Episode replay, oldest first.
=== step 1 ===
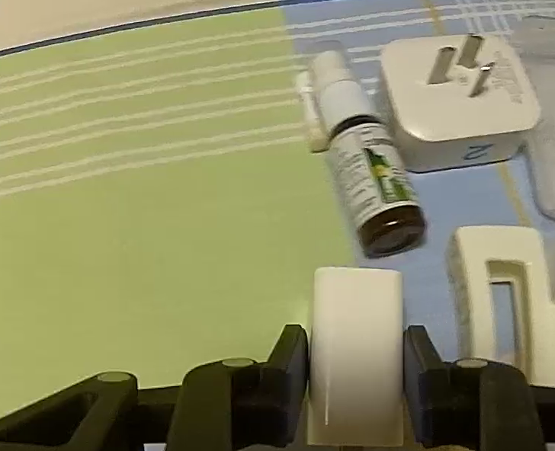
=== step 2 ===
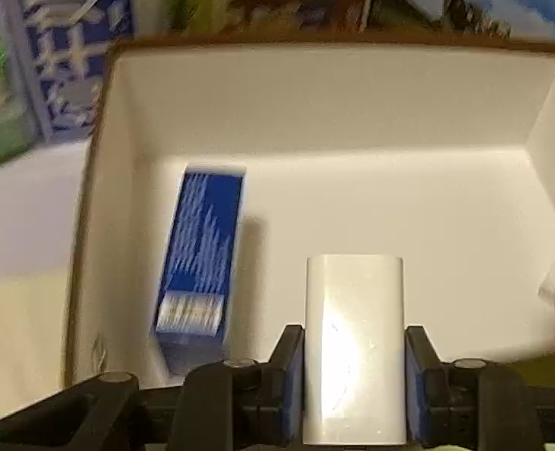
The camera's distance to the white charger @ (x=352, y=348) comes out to 5.3 inches.
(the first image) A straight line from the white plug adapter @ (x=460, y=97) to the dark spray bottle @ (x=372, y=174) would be 1.8 inches long.
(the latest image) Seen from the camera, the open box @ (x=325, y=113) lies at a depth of 16.6 inches.
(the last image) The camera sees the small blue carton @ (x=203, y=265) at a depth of 12.2 inches.
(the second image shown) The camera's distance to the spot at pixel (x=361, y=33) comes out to 14.7 inches.
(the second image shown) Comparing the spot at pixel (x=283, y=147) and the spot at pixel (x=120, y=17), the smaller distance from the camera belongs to the spot at pixel (x=120, y=17).
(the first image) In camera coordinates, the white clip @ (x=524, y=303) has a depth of 6.8 inches.
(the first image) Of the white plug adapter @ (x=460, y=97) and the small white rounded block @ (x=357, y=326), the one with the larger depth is the white plug adapter.
